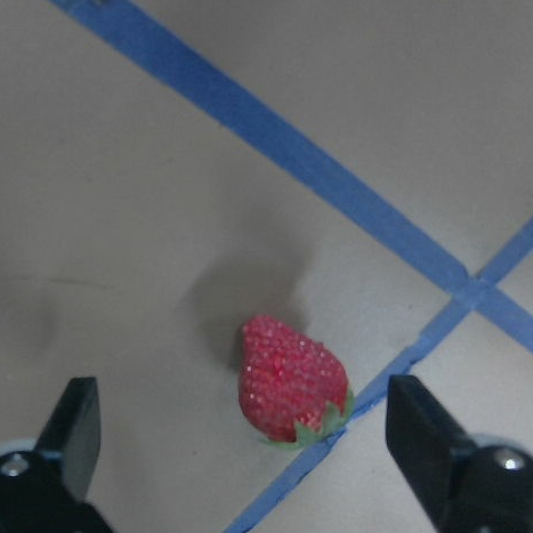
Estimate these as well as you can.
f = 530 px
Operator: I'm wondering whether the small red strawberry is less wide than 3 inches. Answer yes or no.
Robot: Yes.
